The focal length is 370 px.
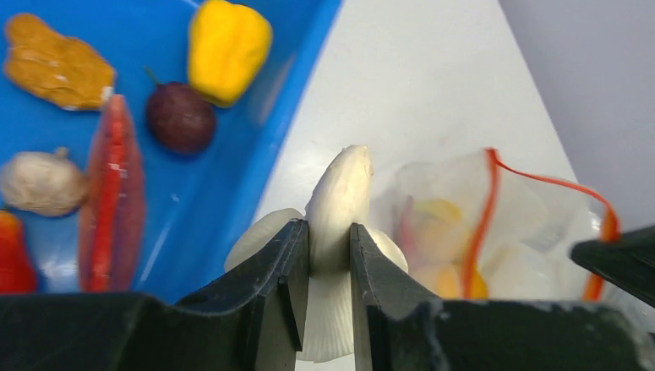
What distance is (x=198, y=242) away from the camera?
0.853 ft

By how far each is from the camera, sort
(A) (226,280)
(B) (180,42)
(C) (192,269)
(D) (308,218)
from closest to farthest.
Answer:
1. (A) (226,280)
2. (D) (308,218)
3. (C) (192,269)
4. (B) (180,42)

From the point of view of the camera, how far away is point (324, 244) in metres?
0.140

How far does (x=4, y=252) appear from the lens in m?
0.231

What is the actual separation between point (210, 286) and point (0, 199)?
0.924 ft

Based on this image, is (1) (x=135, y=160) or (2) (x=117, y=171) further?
(1) (x=135, y=160)

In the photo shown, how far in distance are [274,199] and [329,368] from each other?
7.06 inches

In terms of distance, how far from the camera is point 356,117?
1.510ft

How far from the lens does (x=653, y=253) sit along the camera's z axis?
0.761ft

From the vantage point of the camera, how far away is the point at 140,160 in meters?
0.302

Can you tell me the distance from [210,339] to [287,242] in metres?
0.069

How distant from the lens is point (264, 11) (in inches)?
14.32

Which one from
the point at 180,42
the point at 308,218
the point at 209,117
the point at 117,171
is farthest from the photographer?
the point at 180,42

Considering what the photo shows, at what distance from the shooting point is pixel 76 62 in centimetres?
29.7

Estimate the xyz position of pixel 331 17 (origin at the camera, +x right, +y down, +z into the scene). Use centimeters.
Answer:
(0.4, -14.1, 30.8)

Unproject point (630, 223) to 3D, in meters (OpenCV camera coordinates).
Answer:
(0.609, 0.076, 0.707)

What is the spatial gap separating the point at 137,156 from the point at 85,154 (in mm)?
47

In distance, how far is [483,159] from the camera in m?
0.572

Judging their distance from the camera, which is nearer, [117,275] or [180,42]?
[117,275]

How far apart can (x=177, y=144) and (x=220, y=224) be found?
0.107m

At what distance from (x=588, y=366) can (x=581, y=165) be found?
0.863 meters

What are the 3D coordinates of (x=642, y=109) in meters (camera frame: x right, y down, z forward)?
(0.562, -0.136, 0.627)

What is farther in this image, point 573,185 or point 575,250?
point 573,185
